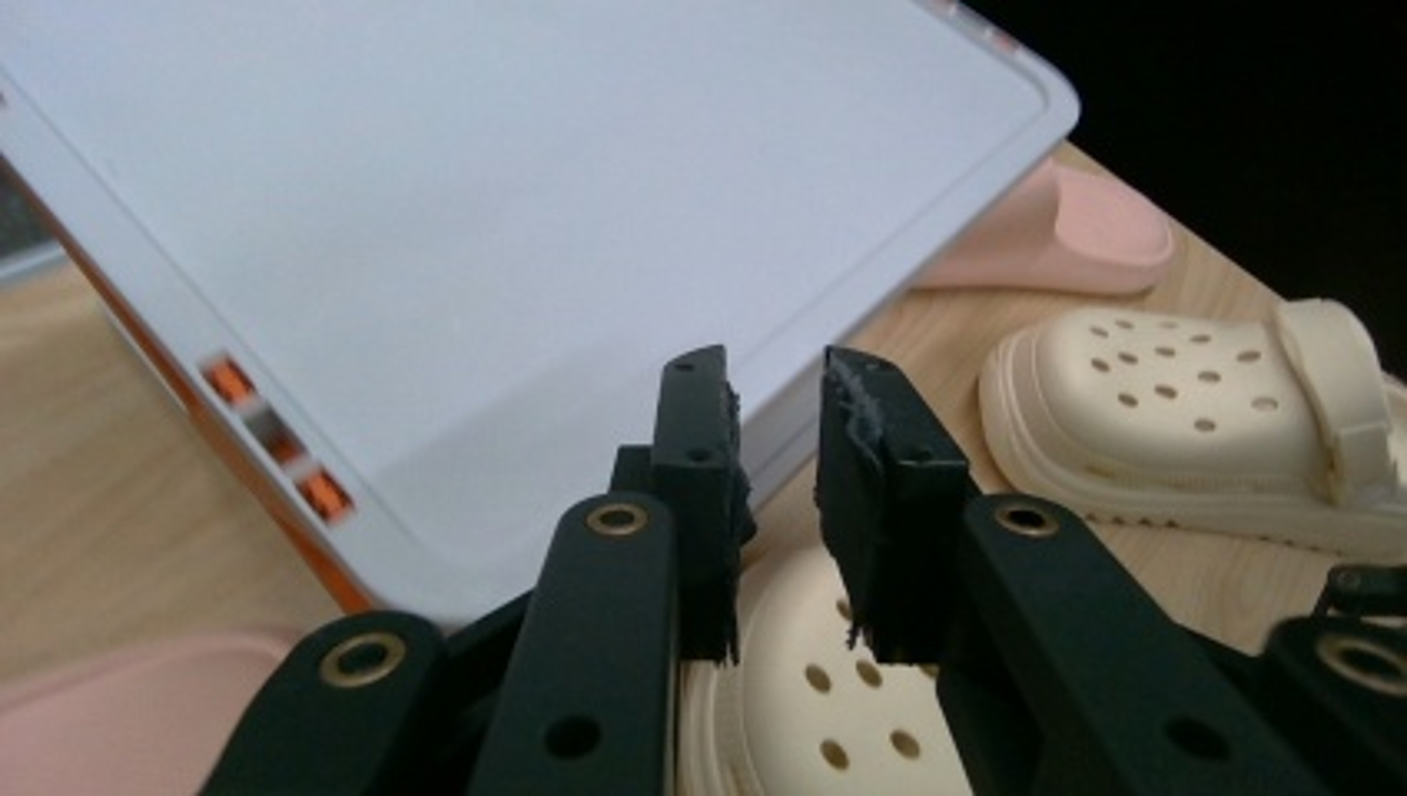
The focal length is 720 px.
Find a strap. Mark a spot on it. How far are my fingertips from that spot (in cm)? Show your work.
Where the fingertips would meet: at (767, 410), depth ≈ 11.2 cm
Strap: at (1325, 339), depth ≈ 30.9 cm
Forward = object depth - fingertip depth = 30.9 - 11.2 = 19.7 cm
Right of the fingertips ≈ 25.9 cm
Down from the fingertips ≈ -2.7 cm
Distance = √(forward² + right² + down²) = √(19.7² + 25.9² + (-2.7)²) = 32.7 cm
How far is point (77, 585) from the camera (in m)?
0.247
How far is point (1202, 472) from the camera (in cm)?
32.3
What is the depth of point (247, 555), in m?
0.263
